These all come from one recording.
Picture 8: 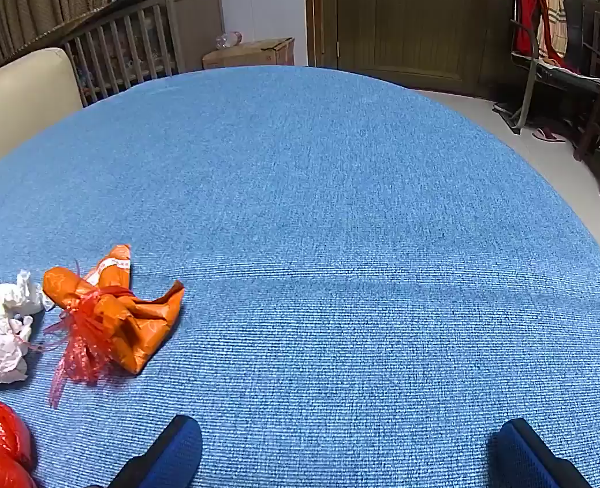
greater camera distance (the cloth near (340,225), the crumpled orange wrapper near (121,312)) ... The cloth
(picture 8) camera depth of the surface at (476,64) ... 1.984 m
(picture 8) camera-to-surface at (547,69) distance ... 1.315 m
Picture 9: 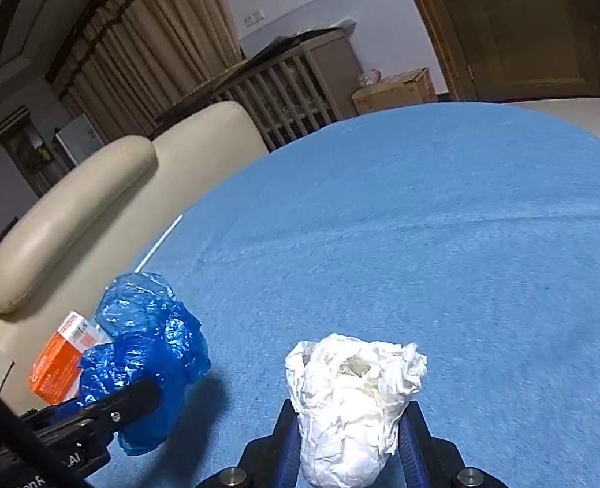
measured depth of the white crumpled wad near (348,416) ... 0.092 m
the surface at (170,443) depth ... 0.245 m
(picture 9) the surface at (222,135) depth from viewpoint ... 0.960 m
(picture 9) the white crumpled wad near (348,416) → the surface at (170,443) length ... 0.225 m
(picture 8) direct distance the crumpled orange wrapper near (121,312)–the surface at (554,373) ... 0.166 m
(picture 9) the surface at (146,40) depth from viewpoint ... 2.727 m
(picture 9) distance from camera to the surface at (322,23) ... 2.266 m
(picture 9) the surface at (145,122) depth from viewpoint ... 3.376 m
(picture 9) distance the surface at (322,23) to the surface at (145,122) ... 2.085 m
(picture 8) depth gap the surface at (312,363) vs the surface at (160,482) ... 0.050 m
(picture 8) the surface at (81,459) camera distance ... 0.099 m
